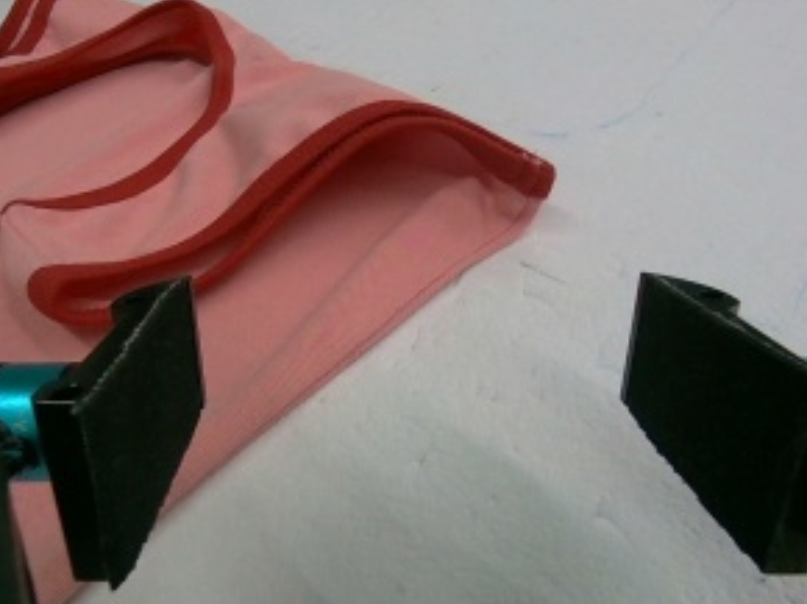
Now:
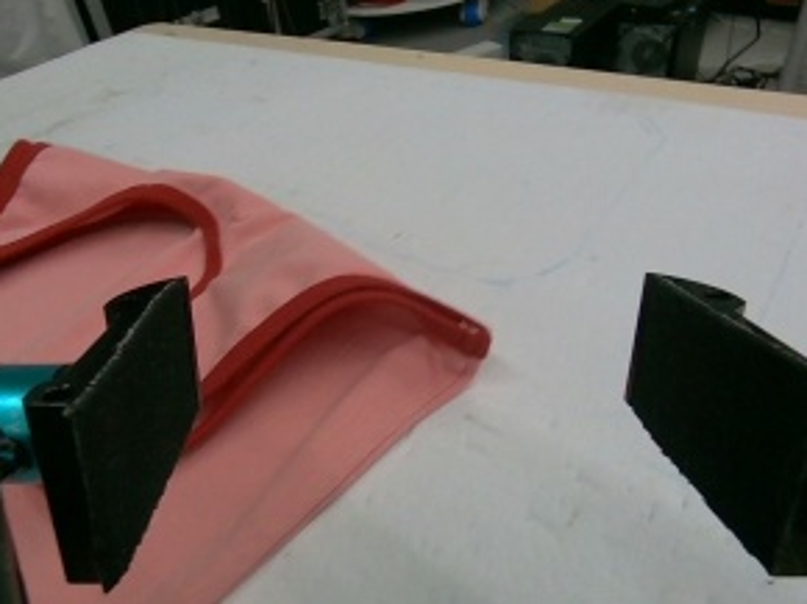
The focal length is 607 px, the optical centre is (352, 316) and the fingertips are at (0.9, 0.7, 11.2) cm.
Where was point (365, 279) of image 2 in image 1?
[414, 103]
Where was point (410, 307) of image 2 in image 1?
[463, 135]
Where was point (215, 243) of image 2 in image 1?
[230, 73]
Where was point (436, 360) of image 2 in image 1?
[488, 204]
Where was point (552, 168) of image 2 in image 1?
[606, 26]
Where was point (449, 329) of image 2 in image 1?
[507, 161]
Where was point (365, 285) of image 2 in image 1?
[414, 107]
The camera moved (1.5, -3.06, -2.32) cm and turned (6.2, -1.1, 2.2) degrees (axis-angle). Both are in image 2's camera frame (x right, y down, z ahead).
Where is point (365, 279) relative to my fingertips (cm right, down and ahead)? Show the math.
In image 1: (414, 103)
Lens distortion: small
With the camera's turn undone = (414, 103) rotated by (-6.2, 1.1, -2.2) degrees = (417, 172)
Disparity in y = 172 − 279 = -107 px
Pixels from centre = 172 − 316 = -144 px
Depth = (focal length × move down − pixels from centre × move ahead) ÷ disparity = (607 × (-3.06) − (-144) × (-2.32)) ÷ (-107) = (-1857.42 − 334.08) ÷ (-107) = -2191.5 ÷ (-107) = 20.5 cm
Right of the camera = (x − centre x) × depth ÷ focal length = (365 − 352) × 20.5 ÷ 607 = 0.4 cm
Down from the camera = (y − centre y) × depth ÷ focal length = (279 − 316) × 20.5 ÷ 607 = -1.2 cm
From the fingertips = (right, down, depth) − fingertips = (0.4, -1.2, 20.5) − (0.9, 0.7, 11.2) = (-0.5, -1.9, 9.3) cm
If I closed now, would that point be between the fingertips? no
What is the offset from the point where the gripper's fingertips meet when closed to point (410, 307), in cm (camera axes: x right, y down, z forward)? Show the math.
In image 1: (463, 135)
Lens distortion: small
With the camera's turn undone = (463, 135) rotated by (-6.2, 1.1, -2.2) degrees = (466, 200)
Disparity in y = 200 − 307 = -107 px
Pixels from centre = 200 − 316 = -116 px
Depth = (focal length × move down − pixels from centre × move ahead) ÷ disparity = (607 × (-3.06) − (-116) × (-2.32)) ÷ (-107) = (-1857.42 − 269.12) ÷ (-107) = -2126.54 ÷ (-107) = 19.9 cm
Right of the camera = (x − centre x) × depth ÷ focal length = (410 − 352) × 19.9 ÷ 607 = 1.9 cm
Down from the camera = (y − centre y) × depth ÷ focal length = (307 − 316) × 19.9 ÷ 607 = -0.3 cm
From the fingertips = (right, down, depth) − fingertips = (1.9, -0.3, 19.9) − (0.9, 0.7, 11.2) = (1.0, -1.0, 8.7) cm
If I closed now, would that point be between the fingertips? no
